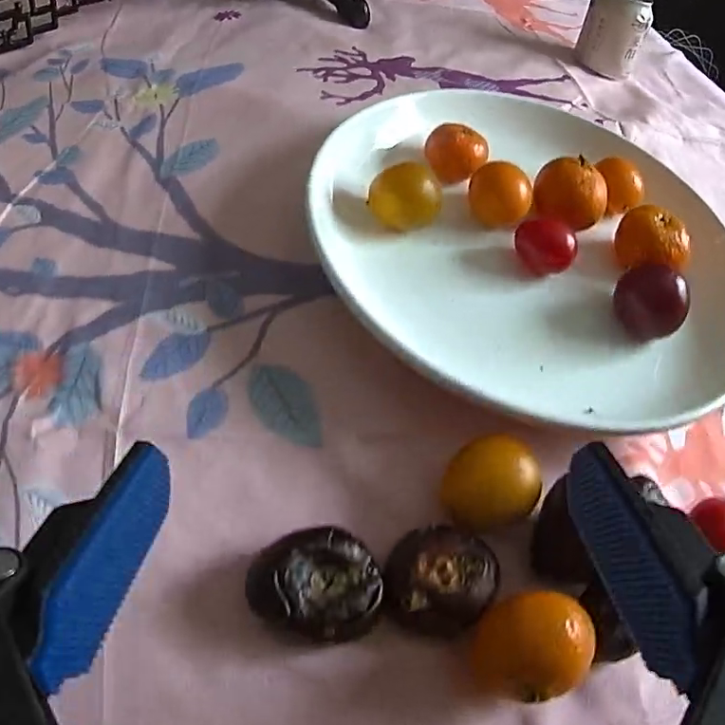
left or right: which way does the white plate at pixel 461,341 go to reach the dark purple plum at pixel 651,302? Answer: right
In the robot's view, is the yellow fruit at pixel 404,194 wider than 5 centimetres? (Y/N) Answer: N
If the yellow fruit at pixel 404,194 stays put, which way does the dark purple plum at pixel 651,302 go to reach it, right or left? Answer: left
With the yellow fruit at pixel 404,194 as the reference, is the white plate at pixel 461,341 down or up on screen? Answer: down
